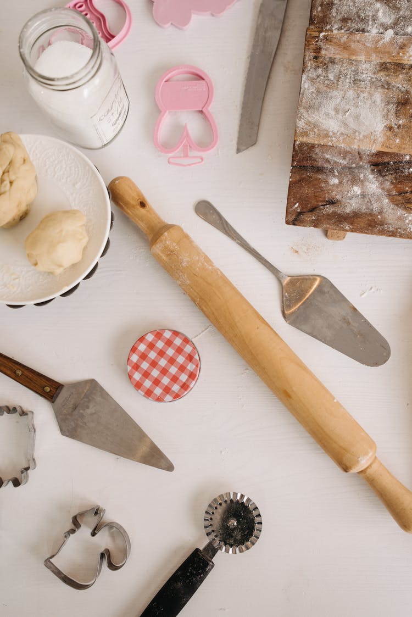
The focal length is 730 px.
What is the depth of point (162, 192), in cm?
71.1
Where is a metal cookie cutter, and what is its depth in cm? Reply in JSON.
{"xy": [101, 555], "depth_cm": 67.9}
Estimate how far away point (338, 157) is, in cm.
63.9
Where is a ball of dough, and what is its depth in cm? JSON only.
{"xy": [57, 241], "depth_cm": 60.4}
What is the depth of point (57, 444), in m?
0.70
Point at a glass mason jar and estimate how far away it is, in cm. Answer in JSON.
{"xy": [84, 82], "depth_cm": 60.9}
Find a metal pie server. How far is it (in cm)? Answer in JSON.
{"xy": [315, 305], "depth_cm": 69.0}
